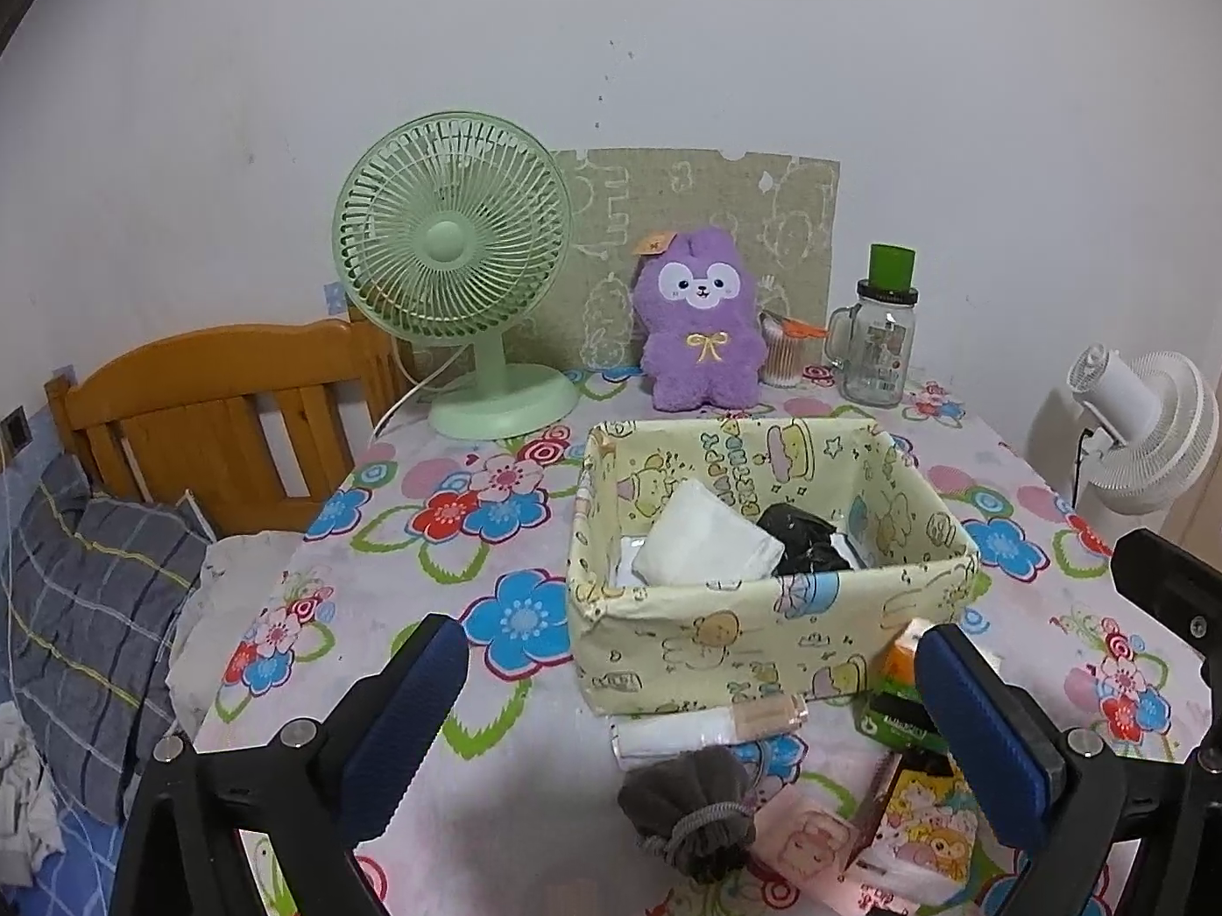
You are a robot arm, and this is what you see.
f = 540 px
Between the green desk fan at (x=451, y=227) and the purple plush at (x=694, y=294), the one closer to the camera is the green desk fan.
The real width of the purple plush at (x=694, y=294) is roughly 12.4 centimeters.
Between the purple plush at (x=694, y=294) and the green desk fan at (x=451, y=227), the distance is 27.6 centimeters.
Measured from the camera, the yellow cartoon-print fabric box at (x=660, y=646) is 23.0 centimeters away.
